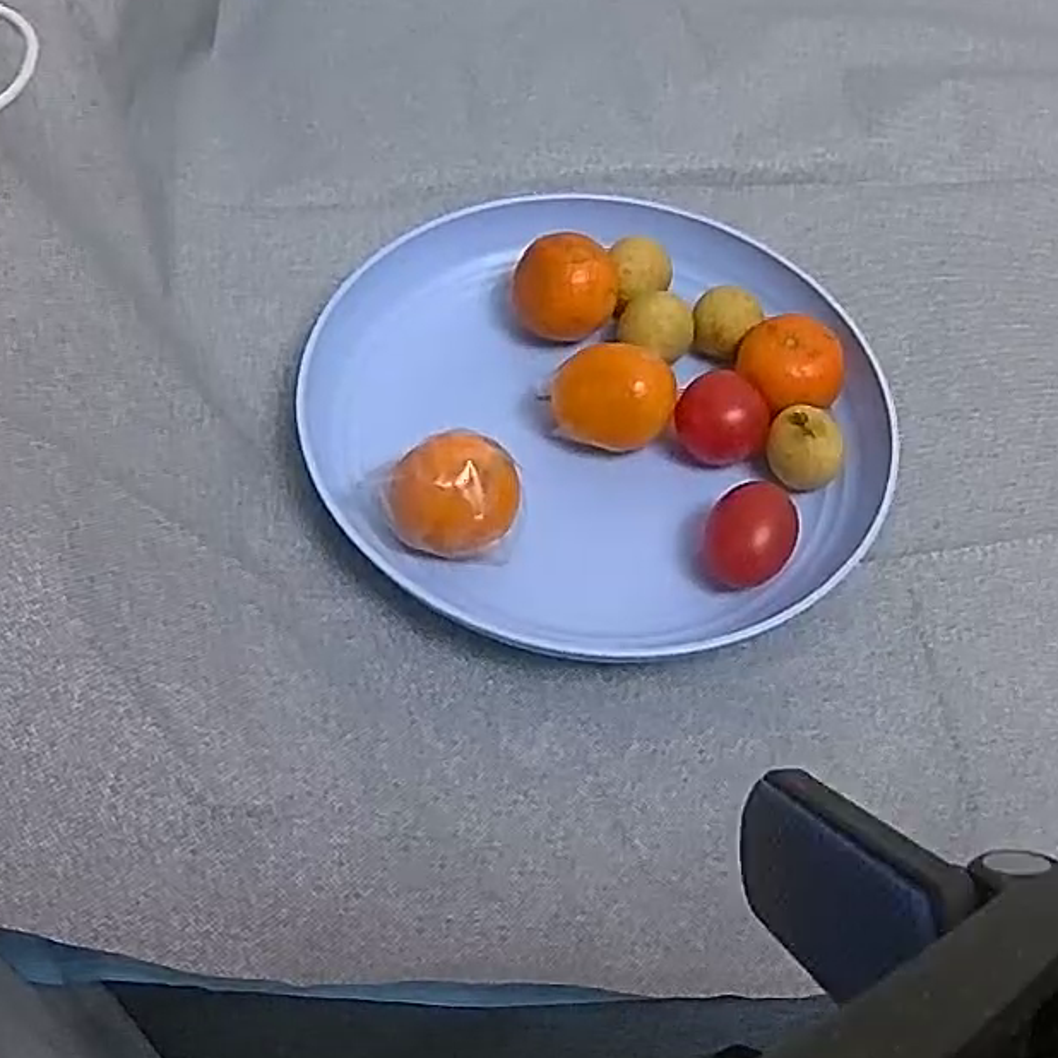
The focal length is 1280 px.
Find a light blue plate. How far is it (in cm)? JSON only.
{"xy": [374, 425], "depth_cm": 42.5}
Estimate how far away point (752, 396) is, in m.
0.402
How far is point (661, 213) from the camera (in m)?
0.462
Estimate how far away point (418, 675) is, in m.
0.370
